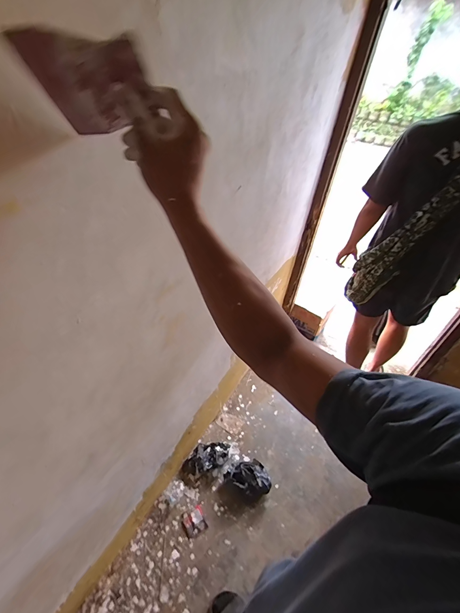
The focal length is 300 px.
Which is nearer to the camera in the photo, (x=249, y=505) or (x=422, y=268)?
(x=422, y=268)

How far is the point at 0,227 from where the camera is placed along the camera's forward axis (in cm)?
32.6

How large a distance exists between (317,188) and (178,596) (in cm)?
162.2

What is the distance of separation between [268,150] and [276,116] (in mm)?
82

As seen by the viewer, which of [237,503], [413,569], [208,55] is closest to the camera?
[413,569]

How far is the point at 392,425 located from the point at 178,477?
4.277 feet

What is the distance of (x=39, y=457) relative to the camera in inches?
20.33

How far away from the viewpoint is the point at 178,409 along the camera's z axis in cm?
103.8

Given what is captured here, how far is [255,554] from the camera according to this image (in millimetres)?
1162

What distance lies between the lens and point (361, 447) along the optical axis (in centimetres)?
27.3

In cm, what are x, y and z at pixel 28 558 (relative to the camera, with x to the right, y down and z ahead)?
(-43.1, 54.0, 64.4)

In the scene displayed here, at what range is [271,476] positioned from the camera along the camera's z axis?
1.344m

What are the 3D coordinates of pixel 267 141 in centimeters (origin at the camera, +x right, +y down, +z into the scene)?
(9.6, -42.2, 75.6)

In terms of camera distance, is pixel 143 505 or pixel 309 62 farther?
pixel 143 505

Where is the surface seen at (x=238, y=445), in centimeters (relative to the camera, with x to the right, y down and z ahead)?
(4.2, 67.2, 145.8)

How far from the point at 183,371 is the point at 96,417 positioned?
0.334m

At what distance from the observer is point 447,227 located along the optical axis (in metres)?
1.034

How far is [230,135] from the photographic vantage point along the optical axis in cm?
61.4

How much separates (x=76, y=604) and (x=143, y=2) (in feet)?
5.016

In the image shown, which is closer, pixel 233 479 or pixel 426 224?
pixel 426 224

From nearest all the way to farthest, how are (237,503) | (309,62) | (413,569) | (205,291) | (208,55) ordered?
(413,569), (205,291), (208,55), (309,62), (237,503)

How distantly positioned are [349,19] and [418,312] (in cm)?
113.4

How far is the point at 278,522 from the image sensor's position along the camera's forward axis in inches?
49.38
